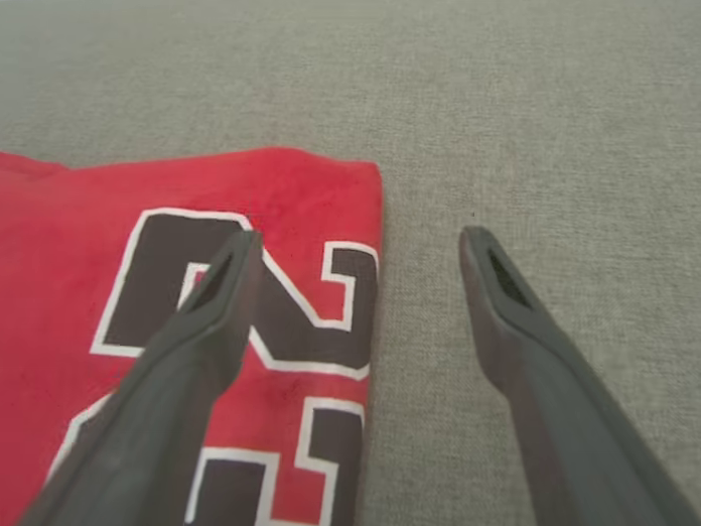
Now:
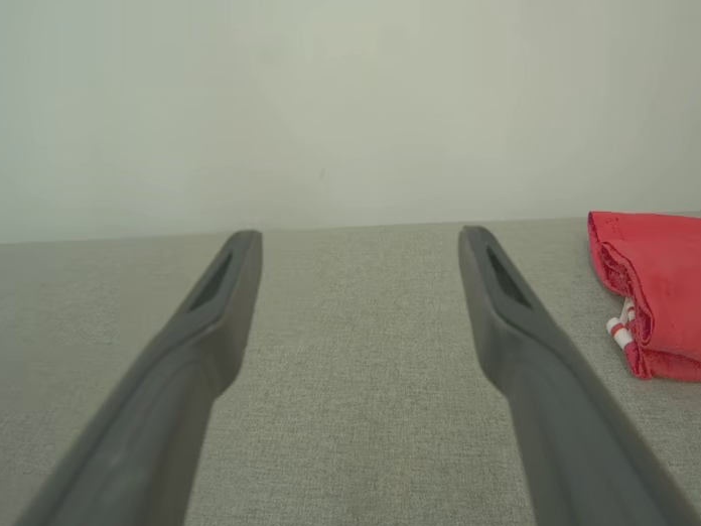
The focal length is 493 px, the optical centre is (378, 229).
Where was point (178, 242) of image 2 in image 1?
out of view
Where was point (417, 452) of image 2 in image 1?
[553, 252]
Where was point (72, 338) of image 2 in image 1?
[64, 99]
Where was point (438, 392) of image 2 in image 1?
[575, 173]
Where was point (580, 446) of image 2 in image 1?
on the gripper
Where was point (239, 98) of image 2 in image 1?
out of view
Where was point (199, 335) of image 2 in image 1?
on the gripper
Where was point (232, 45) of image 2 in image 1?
out of view
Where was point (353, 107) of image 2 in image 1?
out of view
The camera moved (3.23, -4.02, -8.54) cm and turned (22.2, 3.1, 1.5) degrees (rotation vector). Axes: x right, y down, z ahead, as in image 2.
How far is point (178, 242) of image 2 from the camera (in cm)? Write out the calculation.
Same point in image 1: out of view, so can't triangulate
Depth ≈ 48.5 cm
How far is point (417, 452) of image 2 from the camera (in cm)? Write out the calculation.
Same point in image 1: (553, 252)
Lens distortion: small
Corrected for the turn = (553, 252) rotated by (-22.2, -3.1, -1.5) degrees = (542, 450)
Disparity in x = 542 - 417 = 125 px
Pixels from centre = 542 - 378 = 164 px
Depth = (focal length * move right - pixels from centre * move ahead) / disparity = (493 * 3.23 - 164 * (-8.54)) / 125 = (1592.39 - (-1400.56)) / 125 = 2992.95 / 125 = 23.9 cm
